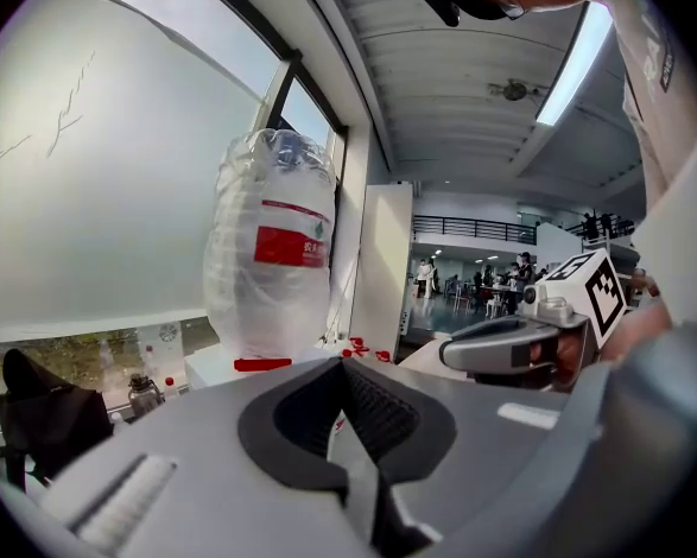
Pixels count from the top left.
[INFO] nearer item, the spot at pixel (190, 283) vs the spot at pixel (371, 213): the spot at pixel (190, 283)
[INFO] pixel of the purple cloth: not found
